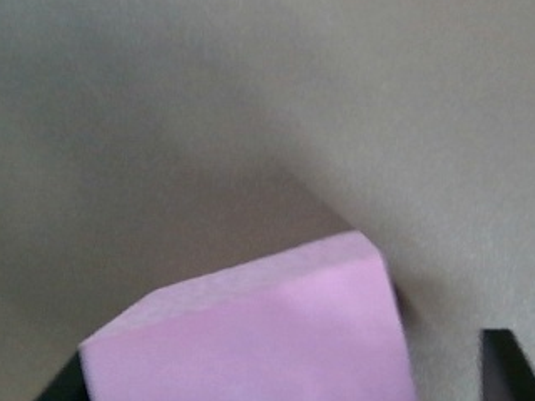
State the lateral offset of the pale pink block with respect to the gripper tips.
7 millimetres left.
